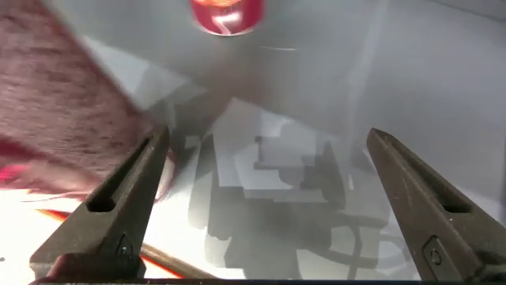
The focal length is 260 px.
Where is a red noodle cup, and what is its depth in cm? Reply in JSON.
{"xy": [225, 17], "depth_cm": 20.8}
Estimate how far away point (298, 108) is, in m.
0.203
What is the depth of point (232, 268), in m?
0.159
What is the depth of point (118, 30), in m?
0.231
